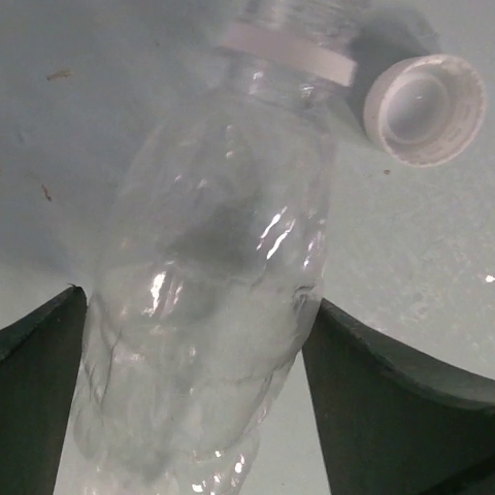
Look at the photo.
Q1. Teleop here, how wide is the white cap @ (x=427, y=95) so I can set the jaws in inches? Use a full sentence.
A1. The true width of the white cap @ (x=427, y=95) is 1.3 inches.

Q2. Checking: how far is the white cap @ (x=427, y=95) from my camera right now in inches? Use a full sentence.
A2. The estimated depth of the white cap @ (x=427, y=95) from the camera is 5.2 inches.

